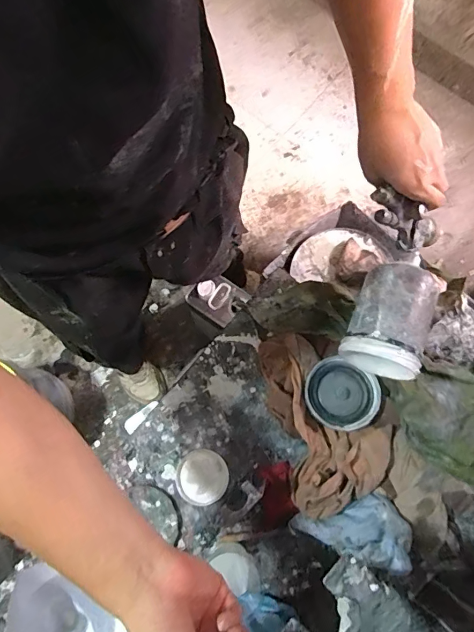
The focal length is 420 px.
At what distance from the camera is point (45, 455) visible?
12.48 inches

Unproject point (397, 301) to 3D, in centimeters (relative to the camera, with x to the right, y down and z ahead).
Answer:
(17.8, -1.6, 46.5)

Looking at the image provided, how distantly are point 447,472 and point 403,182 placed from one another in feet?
1.134

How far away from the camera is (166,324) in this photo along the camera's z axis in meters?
1.303

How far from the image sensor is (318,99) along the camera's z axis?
4.922ft

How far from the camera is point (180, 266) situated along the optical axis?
0.609m

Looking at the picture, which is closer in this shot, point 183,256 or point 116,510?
point 116,510

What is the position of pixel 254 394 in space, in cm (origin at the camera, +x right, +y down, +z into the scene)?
(2.6, 11.3, 60.6)

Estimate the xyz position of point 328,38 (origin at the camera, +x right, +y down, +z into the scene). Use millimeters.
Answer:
(331, -998, 1508)

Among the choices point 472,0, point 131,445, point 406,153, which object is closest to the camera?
point 406,153

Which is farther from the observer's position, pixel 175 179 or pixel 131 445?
pixel 131 445

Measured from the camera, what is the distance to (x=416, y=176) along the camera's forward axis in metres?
0.447

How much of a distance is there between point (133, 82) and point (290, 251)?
0.792m

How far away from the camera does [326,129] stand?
1479mm

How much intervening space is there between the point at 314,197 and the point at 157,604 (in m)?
1.323

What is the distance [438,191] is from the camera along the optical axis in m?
0.470

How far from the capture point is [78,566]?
1.035ft

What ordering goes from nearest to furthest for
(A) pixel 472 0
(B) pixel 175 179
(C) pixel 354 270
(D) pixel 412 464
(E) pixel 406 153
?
1. (B) pixel 175 179
2. (E) pixel 406 153
3. (D) pixel 412 464
4. (C) pixel 354 270
5. (A) pixel 472 0

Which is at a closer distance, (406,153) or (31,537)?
(31,537)

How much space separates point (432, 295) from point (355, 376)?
15.5cm

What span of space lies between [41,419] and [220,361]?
31.3 centimetres

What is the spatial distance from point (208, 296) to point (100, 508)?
2.397 feet

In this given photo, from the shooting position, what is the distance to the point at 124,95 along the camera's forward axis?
0.878ft
